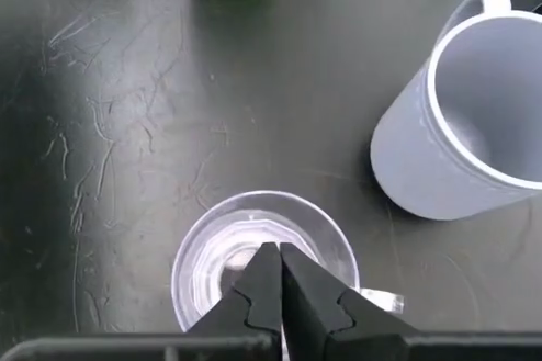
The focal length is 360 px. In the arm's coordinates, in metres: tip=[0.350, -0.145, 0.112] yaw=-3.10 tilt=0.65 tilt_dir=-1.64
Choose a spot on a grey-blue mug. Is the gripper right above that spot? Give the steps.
Grey-blue mug: at (486, 120)
Where the gripper would land: (248, 284)
Error right in the image ≈ 0.144 m
Error up in the image ≈ 0.097 m
Image right, in the arm's axes = (cos(yaw), sin(yaw)) = (cos(-3.10), sin(-3.10)) = (-0.999, -0.042)
Image up, in the arm's axes = (-sin(yaw), cos(yaw)) = (0.042, -0.999)
Move = error right × image right + error up × image up = 0.144 × (-0.999, -0.042) + 0.097 × (0.042, -0.999) = (-0.140, -0.103) m
Goal = tip + move = (0.350, -0.145) + (-0.140, -0.103) = (0.210, -0.248) m
Length of the move = √((-0.140)² + (-0.103)²) = 0.174 m
Lined up (within 0.02 m)? 0.174 ≥ 0.02, so no
